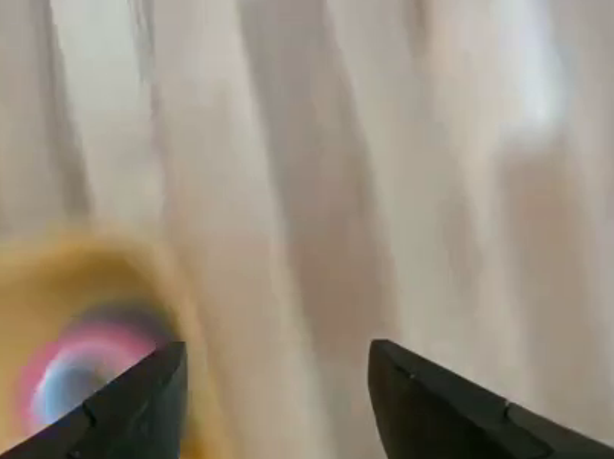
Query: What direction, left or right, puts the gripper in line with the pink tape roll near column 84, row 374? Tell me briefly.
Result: Going by the photo, left.
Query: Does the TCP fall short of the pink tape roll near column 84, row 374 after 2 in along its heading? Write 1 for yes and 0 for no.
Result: 1
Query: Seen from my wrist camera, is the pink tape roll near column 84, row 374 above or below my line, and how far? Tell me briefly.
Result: A correction of 2 in down.
